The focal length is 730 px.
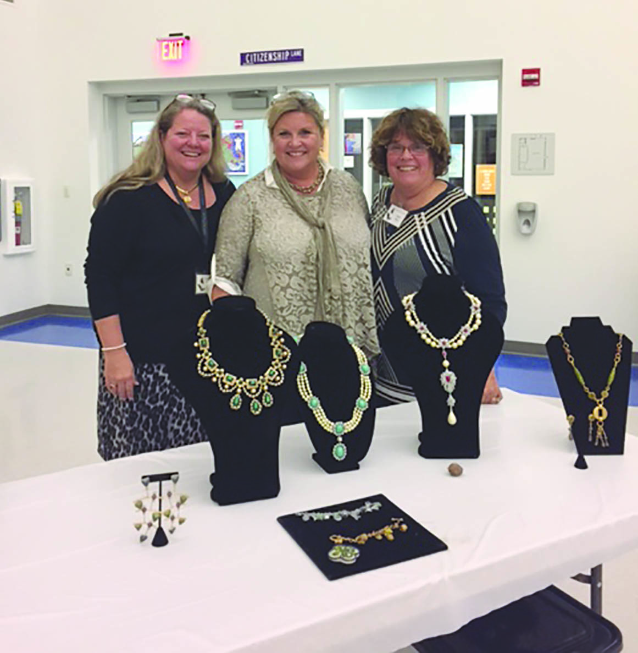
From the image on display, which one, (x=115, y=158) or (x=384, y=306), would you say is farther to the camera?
(x=115, y=158)

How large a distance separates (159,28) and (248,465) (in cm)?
546

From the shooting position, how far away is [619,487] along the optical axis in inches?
55.9

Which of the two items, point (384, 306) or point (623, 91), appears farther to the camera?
point (623, 91)

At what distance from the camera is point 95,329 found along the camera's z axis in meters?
2.02

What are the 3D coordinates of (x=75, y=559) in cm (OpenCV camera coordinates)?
(-39, 37, 116)

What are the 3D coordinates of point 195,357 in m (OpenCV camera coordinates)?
(-0.23, 0.06, 1.35)

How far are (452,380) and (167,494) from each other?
25.3 inches

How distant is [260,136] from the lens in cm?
623

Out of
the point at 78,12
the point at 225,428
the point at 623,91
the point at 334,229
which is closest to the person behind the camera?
the point at 225,428

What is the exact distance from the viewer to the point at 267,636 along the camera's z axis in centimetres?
97

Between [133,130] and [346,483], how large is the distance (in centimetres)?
587

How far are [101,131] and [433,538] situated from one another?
6.14 metres

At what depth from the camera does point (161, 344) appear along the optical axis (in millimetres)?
2008

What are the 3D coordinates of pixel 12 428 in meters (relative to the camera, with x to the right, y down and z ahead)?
(-1.53, 0.51, 3.64)

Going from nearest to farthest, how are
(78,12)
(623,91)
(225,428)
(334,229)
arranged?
(225,428) < (334,229) < (623,91) < (78,12)

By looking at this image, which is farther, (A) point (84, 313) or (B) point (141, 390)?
(A) point (84, 313)

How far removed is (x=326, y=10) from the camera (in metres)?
5.41

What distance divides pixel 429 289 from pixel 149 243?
2.63 feet

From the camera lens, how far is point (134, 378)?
2.00 m

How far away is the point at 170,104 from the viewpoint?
79.0 inches

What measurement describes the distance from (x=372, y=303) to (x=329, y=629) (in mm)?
1129

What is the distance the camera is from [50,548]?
119 cm
